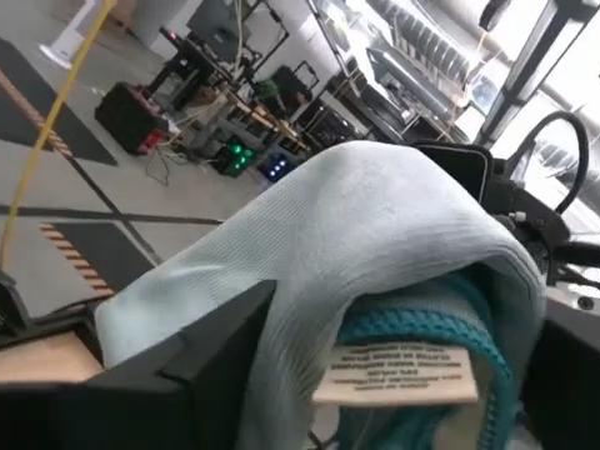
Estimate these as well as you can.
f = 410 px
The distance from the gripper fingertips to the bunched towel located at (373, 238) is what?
1.4 inches
